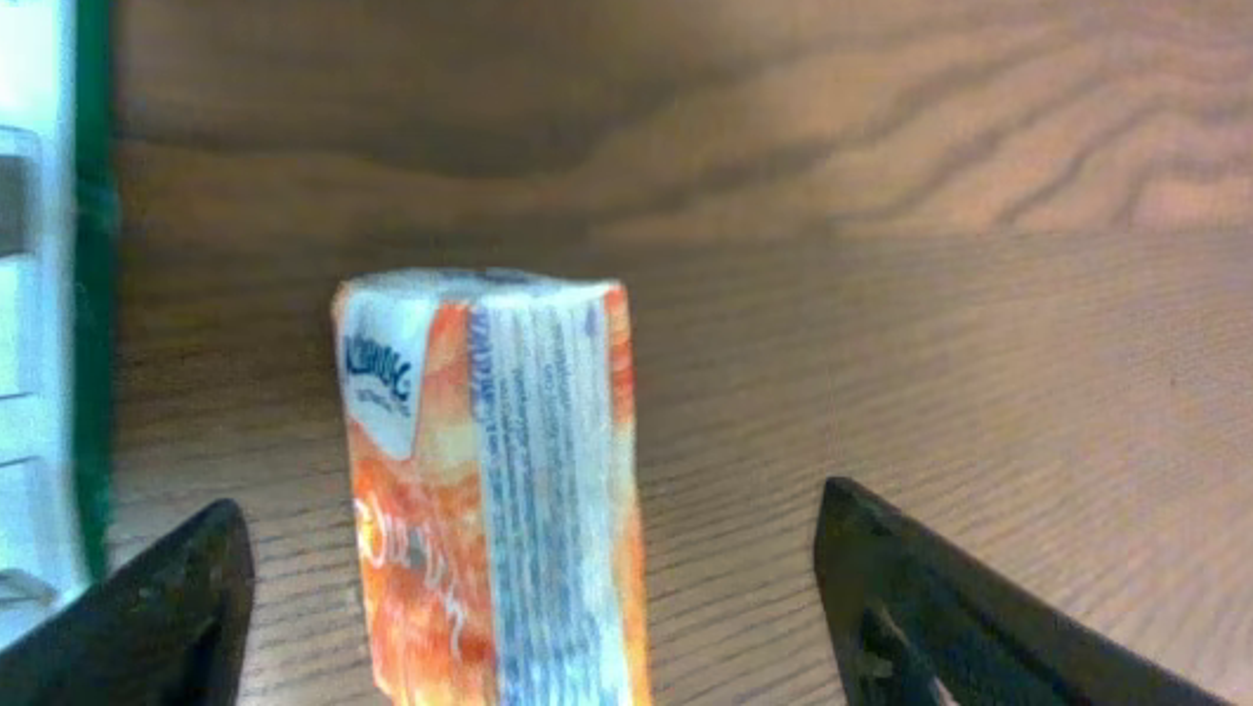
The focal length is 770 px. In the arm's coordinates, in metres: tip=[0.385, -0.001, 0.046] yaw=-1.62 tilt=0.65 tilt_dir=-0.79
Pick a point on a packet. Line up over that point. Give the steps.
Packet: pixel (484, 364)
Spot straight below the gripper: (389, 476)
Offset right in the image ~ -0.009 m (as if seen from straight overhead; perspective puts the point's pixel right of the landing spot)
Offset up in the image ~ 0.025 m
Image right, in the arm's axes = (cos(yaw), sin(yaw)) = (cos(-1.62), sin(-1.62)) = (-0.049, -0.999)
Image up, in the arm's axes = (-sin(yaw), cos(yaw)) = (0.999, -0.049)
Move = offset right * image right + offset up * image up = -0.009 * (-0.049, -0.999) + 0.025 * (0.999, -0.049) = (0.025, 0.008) m
Goal = tip + move = (0.385, -0.001) + (0.025, 0.008) = (0.410, 0.007) m
Distance to move = sqrt(0.025**2 + 0.008**2) = 0.026 m
Lined up already (within 0.02 m)? 0.026 >= 0.02, so no
